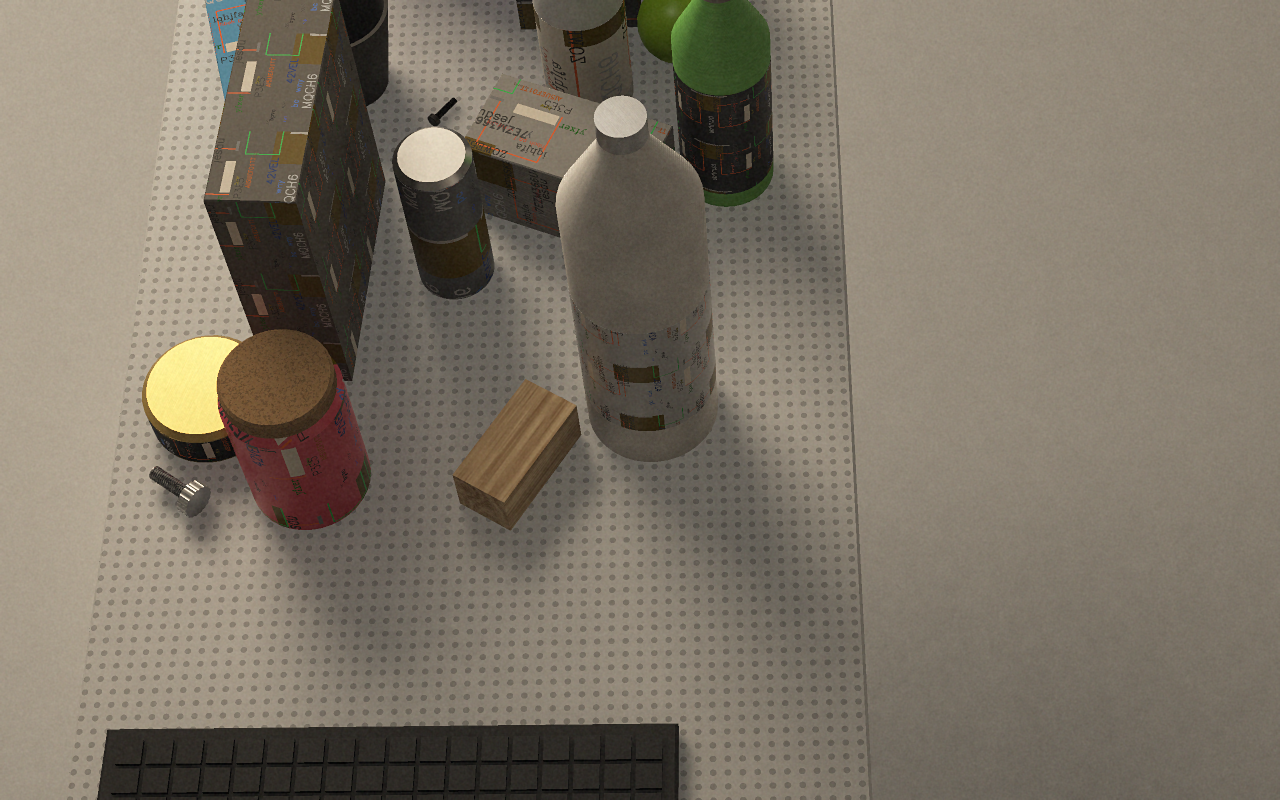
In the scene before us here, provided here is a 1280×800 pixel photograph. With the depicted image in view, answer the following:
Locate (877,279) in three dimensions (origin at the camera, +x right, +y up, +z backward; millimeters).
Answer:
(256, 130, -2532)

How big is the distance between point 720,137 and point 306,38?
11.41 inches

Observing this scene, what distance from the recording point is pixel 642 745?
4.714 ft

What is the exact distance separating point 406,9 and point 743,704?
630 mm

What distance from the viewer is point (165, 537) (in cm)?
155.5

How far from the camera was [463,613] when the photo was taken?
1511mm

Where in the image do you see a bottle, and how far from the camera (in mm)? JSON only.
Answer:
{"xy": [639, 288], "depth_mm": 1388}

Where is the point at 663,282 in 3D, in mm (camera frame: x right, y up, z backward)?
(14, 69, -1390)

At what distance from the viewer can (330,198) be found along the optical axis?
5.008 feet

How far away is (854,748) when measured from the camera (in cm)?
144.5

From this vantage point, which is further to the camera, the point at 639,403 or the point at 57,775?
the point at 57,775

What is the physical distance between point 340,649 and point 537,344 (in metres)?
0.258

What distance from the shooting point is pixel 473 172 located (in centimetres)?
154.8

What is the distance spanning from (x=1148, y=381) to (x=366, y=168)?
3.585 feet

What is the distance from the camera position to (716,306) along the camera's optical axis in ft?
5.326

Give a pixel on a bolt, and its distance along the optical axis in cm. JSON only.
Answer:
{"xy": [441, 112], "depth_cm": 172.1}

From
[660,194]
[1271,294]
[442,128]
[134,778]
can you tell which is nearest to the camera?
[660,194]

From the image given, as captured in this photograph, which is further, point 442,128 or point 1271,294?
point 1271,294

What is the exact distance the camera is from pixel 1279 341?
2459mm
